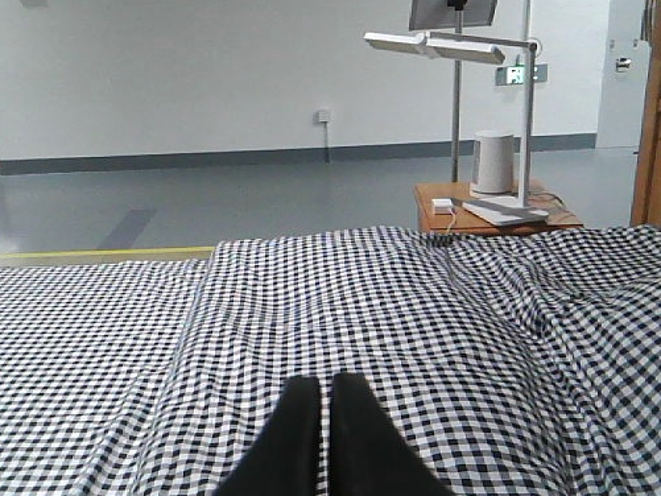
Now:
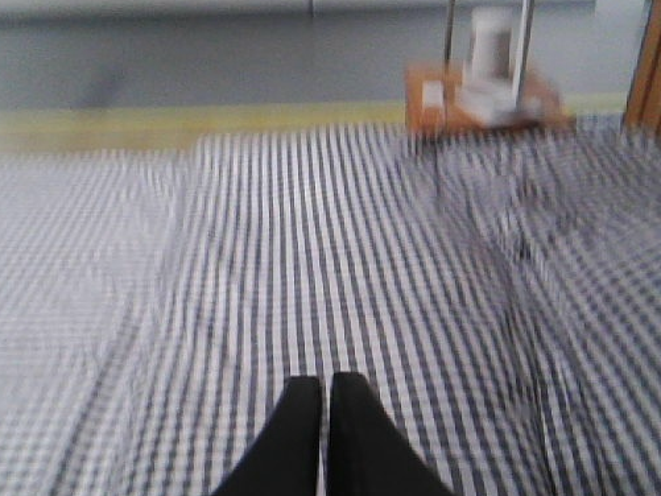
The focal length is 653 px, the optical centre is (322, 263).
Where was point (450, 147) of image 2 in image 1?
[461, 246]
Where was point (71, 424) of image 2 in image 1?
[77, 488]
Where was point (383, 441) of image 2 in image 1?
on the gripper
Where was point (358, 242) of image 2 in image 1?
[371, 312]
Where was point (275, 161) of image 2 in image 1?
[290, 254]
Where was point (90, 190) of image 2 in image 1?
[111, 288]
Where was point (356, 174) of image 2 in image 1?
[369, 261]
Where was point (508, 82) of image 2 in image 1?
[514, 193]
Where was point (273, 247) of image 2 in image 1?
[288, 323]
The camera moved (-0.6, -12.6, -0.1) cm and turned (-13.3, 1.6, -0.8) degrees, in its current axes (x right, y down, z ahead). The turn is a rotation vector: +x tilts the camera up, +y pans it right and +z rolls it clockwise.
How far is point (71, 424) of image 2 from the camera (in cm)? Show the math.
In image 1: (77, 488)
Lens distortion: small
Without the rotation = (77, 488) rotated by (13.3, -1.6, 0.8) degrees = (67, 326)
Shift in y = 326 - 424 = -98 px
Pixels from centre = 326 - 263 = 63 px
Depth = (focal length * move down - pixels from centre * move ahead) / shift = (653 * (-12.6) - 63 * (-0.1)) / (-98) = (-8227.8 - (-6.3)) / (-98) = -8221.5 / (-98) = 83.9 cm
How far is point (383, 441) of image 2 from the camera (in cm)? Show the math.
In image 1: it moves with the camera, so can't triangulate
Estimated depth ~ 9.2 cm
